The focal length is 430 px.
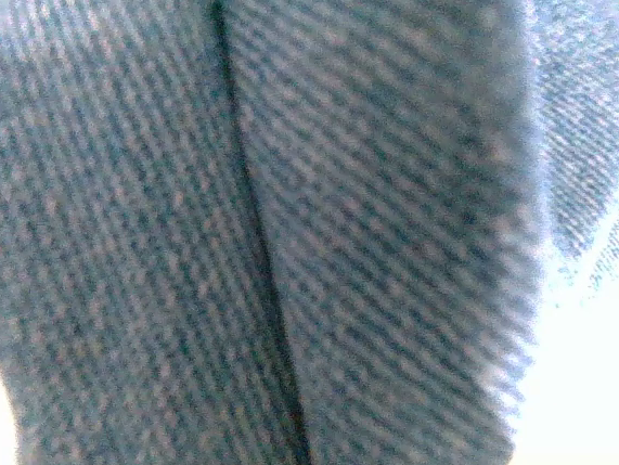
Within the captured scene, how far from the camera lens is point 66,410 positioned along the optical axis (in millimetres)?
64

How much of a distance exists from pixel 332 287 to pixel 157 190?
30 mm

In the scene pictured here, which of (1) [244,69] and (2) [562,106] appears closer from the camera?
(1) [244,69]

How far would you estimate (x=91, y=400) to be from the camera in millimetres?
64

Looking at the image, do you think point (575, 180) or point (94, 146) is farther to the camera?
point (575, 180)

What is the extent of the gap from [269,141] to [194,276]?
23 mm

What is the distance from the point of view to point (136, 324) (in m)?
0.064

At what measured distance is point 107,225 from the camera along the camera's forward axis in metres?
0.064

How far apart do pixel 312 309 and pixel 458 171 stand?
27 millimetres

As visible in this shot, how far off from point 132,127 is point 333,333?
1.68 inches

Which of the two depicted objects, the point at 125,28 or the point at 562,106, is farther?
the point at 562,106

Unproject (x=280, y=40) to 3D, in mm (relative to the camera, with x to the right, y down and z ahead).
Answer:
(-4, -27, 60)

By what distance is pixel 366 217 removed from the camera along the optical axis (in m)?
0.058

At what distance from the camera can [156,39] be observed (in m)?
0.064

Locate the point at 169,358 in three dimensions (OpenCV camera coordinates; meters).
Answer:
(-0.021, 0.019, 0.064)

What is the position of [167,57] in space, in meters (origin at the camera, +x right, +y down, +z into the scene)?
(-0.022, -0.026, 0.064)

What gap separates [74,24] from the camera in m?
0.062

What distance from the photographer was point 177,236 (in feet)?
0.212

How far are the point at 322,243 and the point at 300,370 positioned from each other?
1.9 centimetres

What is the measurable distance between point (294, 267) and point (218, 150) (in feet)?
0.071

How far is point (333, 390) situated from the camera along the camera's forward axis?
0.195 ft
